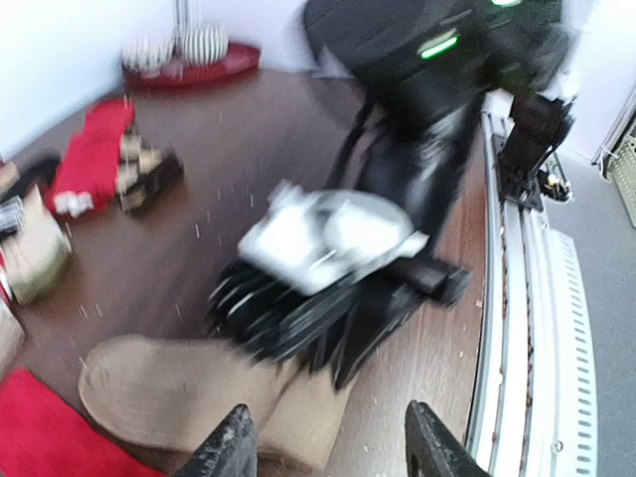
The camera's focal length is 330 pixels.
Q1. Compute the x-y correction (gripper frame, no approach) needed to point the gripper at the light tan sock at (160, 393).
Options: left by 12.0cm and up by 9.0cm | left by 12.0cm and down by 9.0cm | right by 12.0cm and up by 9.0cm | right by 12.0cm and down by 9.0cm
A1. left by 12.0cm and down by 9.0cm

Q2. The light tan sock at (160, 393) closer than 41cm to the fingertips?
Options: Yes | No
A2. Yes

